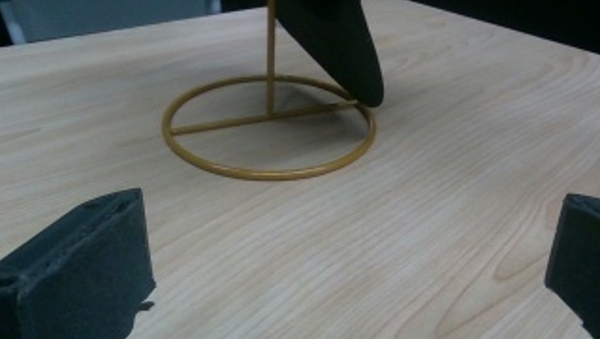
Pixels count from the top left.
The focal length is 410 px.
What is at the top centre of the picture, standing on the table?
It is a gold-coloured metal stand with a ring-shaped base and a thin upright post.

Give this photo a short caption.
Gold wire stand on a wooden table

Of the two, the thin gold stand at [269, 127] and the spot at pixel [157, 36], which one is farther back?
The spot at pixel [157, 36]

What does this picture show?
A thin gold-coloured stand with a round wire base and a dark object hanging beside its post sits on a light wood-grain table, with two dark gripper fingers in the foreground.

